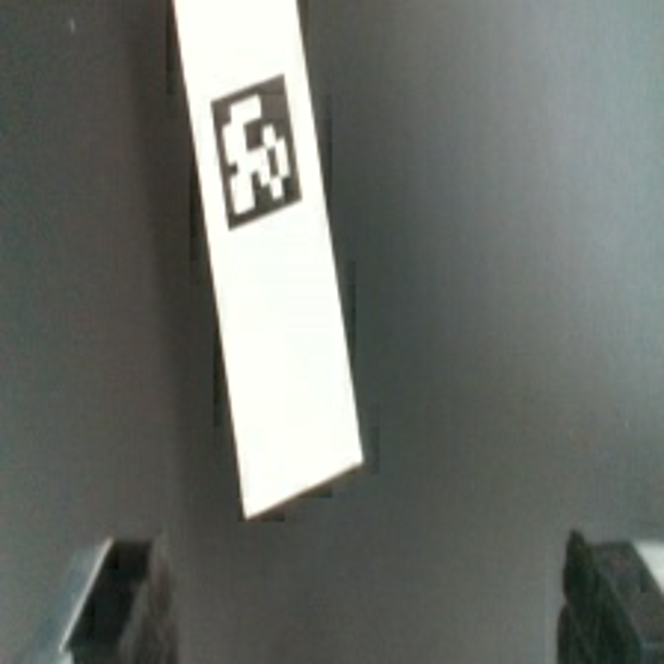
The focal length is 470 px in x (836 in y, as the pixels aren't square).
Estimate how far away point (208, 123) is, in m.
0.121
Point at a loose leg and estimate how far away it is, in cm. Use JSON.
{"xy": [283, 253], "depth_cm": 12.0}
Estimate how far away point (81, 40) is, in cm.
15.1
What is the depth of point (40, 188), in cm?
14.8
